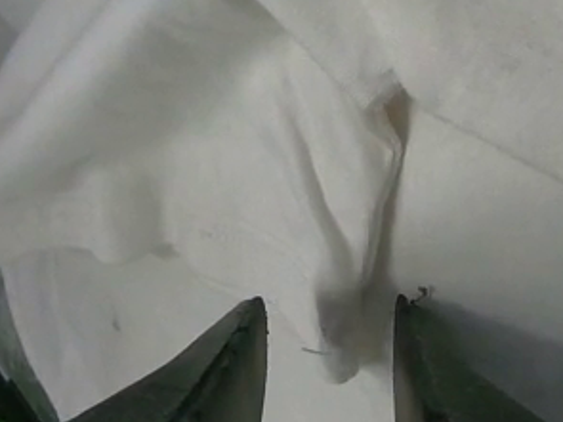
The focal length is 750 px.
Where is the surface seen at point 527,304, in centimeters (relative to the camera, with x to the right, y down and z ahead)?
(4.0, 1.5, 11.8)

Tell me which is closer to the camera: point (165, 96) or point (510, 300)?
point (510, 300)

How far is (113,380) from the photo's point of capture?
0.312 m

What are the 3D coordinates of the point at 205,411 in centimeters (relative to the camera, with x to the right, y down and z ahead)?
(-0.9, 2.5, 9.5)

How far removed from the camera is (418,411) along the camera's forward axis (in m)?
0.093

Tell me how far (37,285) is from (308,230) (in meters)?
0.232

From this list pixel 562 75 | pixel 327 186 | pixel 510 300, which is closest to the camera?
pixel 562 75

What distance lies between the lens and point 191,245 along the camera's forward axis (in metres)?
0.198

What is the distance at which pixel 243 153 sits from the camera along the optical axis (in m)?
0.163

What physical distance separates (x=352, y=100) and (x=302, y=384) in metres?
0.087

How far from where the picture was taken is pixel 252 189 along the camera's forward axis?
16.5 cm

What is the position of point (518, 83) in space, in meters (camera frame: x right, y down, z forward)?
(0.033, -0.018, 0.103)

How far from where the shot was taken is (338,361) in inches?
6.27

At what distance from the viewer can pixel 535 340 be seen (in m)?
0.119

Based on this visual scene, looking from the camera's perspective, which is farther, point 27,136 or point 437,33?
point 27,136

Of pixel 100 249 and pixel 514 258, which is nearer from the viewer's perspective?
pixel 514 258

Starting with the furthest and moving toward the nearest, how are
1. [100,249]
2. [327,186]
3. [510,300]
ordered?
[100,249] > [327,186] > [510,300]

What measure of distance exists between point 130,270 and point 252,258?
8.9 cm

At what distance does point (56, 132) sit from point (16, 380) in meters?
0.364

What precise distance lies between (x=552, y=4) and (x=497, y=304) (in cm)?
5.1

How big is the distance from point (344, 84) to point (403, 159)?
0.059 ft

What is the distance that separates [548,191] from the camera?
10.7 centimetres

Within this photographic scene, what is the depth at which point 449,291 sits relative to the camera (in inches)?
5.20
